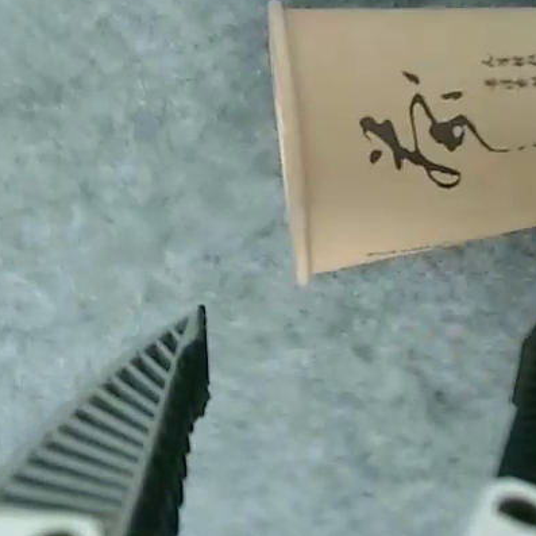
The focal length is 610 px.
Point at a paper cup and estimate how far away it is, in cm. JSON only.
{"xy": [436, 127], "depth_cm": 12.4}
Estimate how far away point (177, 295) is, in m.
0.21
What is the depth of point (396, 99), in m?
0.12
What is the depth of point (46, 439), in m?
0.09
